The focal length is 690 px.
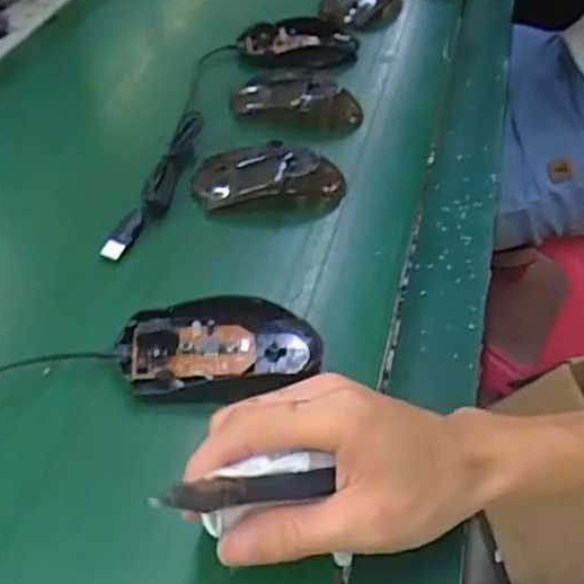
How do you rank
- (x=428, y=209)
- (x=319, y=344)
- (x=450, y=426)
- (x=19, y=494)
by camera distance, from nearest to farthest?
(x=450, y=426)
(x=19, y=494)
(x=319, y=344)
(x=428, y=209)

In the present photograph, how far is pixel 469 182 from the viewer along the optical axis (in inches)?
20.92

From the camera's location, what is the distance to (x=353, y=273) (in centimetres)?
45.7

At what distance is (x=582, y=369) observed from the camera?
0.891 m

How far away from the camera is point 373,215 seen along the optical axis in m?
0.496

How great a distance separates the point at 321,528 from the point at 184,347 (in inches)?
5.82

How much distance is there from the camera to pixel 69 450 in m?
0.362

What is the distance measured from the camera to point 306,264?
1.512ft

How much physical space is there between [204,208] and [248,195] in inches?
1.33

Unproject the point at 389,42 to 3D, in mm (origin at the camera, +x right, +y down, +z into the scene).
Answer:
(94, -241, 668)

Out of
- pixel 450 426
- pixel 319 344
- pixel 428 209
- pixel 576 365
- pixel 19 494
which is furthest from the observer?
pixel 576 365

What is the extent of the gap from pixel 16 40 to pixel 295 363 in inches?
18.14

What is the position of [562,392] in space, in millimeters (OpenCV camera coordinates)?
(337, 126, 888)

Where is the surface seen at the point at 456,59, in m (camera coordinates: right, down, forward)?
(0.155, -0.220, 0.657)

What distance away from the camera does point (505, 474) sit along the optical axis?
0.313 m

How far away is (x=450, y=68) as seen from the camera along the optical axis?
2.133ft

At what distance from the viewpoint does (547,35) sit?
3.322 feet

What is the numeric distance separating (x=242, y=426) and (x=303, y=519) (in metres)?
0.044

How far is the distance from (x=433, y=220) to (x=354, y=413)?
245 millimetres

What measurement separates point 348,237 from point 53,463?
9.31 inches

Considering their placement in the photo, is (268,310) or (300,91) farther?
(300,91)

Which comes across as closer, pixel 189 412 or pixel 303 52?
pixel 189 412

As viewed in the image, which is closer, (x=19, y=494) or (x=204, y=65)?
(x=19, y=494)
